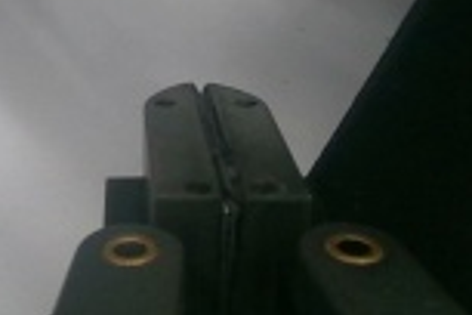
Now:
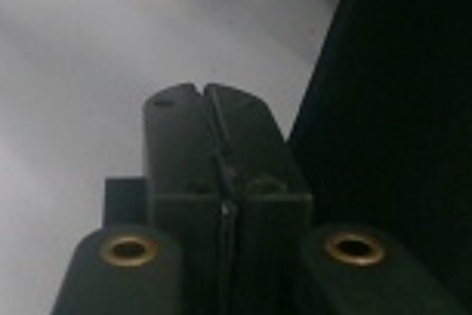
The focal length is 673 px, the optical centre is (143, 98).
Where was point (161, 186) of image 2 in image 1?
on the gripper
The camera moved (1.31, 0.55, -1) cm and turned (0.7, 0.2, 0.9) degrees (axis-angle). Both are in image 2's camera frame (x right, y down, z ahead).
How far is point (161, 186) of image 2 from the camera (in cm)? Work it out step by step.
In image 1: it moves with the camera, so can't triangulate
Estimated depth ~ 7.6 cm
